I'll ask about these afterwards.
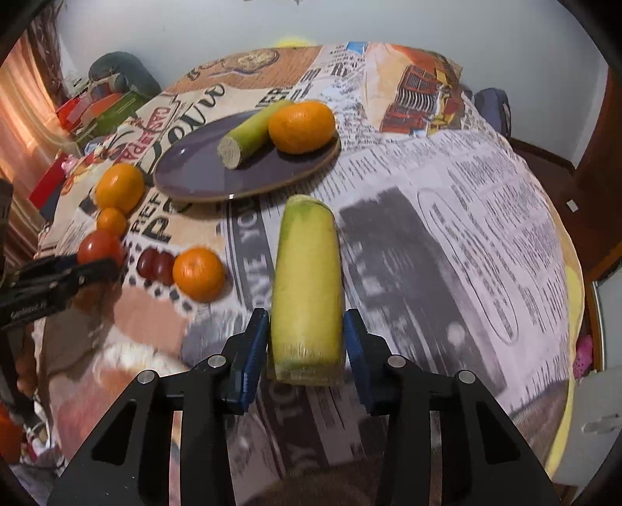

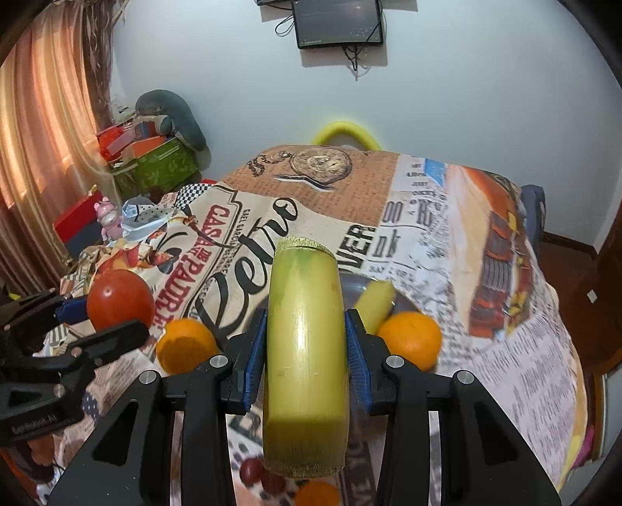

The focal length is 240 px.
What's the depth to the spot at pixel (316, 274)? 4.3 inches
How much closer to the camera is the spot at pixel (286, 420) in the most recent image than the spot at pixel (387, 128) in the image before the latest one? 5.8 inches
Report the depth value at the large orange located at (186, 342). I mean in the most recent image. 7.8 inches
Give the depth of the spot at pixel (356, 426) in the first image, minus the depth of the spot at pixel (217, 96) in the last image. -39.6 inches
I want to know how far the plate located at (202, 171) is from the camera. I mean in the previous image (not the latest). 8.5 inches
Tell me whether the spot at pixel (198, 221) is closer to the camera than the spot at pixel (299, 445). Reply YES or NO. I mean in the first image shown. NO
